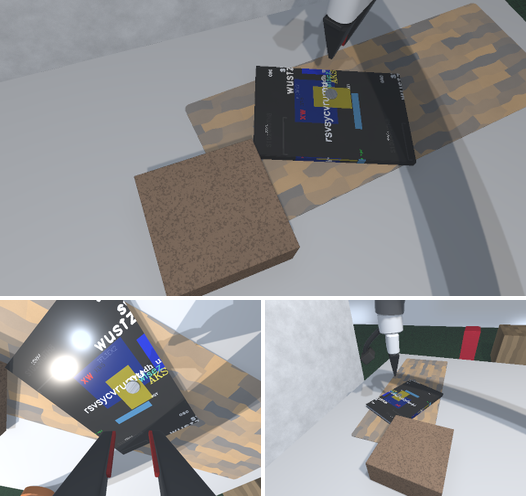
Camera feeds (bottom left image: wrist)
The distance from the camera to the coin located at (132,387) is 16.4 centimetres.
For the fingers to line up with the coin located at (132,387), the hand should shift 0.2 centimetres to the right.
